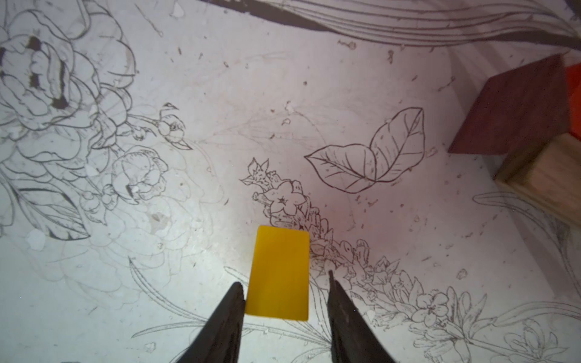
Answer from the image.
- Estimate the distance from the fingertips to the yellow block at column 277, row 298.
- 0.6 centimeters
